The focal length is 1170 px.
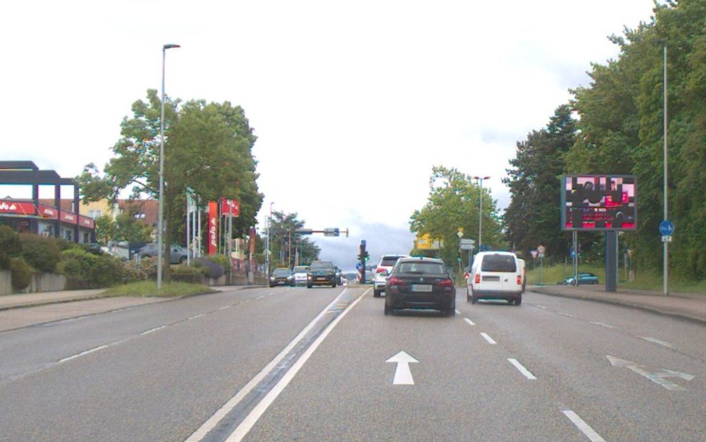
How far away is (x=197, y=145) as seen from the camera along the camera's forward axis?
53263 millimetres

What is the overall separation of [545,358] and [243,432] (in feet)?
27.5

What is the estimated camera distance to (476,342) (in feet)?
67.1

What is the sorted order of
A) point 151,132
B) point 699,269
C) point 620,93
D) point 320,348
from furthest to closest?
point 620,93 → point 699,269 → point 151,132 → point 320,348

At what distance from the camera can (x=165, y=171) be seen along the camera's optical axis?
5075 centimetres

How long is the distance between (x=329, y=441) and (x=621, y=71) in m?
61.7

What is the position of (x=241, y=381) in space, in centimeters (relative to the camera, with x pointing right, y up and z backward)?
(-135, -184, -1416)

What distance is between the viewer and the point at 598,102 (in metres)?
69.9

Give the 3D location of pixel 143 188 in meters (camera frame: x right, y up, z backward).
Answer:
(-10.11, 1.48, -57.38)

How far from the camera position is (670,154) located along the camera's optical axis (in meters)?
56.1

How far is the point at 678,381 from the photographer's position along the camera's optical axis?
14469mm

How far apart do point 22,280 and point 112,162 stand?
7209mm

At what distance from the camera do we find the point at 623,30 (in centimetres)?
7167

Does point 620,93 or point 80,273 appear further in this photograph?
point 620,93

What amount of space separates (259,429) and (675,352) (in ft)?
35.3

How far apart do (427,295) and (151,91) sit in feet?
93.4

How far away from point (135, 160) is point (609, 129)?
2835cm

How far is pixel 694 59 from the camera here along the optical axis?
51.9 metres

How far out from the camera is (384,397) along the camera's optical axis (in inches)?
501

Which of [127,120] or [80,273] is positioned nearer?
[127,120]

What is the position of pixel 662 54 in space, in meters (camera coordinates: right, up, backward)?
(15.65, 8.06, -58.64)

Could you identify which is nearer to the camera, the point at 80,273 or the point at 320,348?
the point at 320,348

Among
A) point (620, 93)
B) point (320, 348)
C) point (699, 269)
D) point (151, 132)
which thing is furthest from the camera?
point (620, 93)
